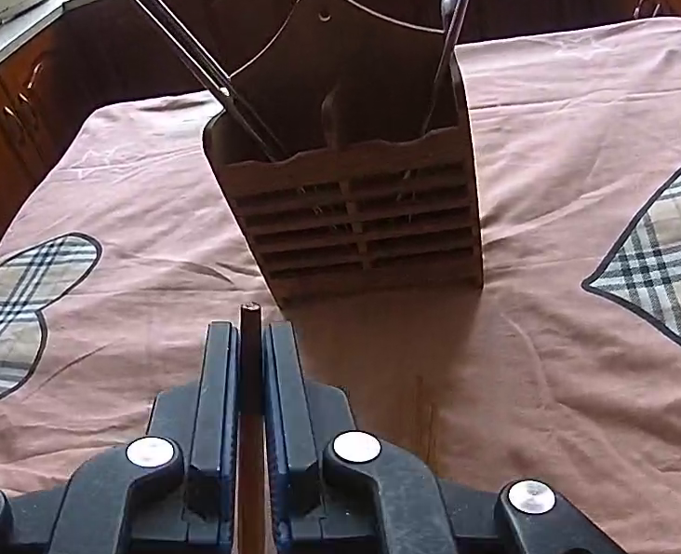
**Question:** Between point (x=121, y=63) and point (x=425, y=143), which is nearer the lens?
**Answer:** point (x=425, y=143)

**Question:** Give the 3D distance separating point (x=121, y=63) and point (x=558, y=358).
**Answer:** 1564 millimetres

**Question:** Could you figure out which of point (x=558, y=358) and point (x=87, y=487) is farther away?
**Answer:** point (x=558, y=358)

**Question:** What distance is point (x=591, y=449) from the camera at?
**Answer:** 263 millimetres

**Question:** Point (x=383, y=277) and point (x=155, y=514): which of them is farther from the lens?
**Answer:** point (x=383, y=277)

**Question:** Point (x=383, y=277) from point (x=155, y=514), distance?
**Answer:** 302 millimetres

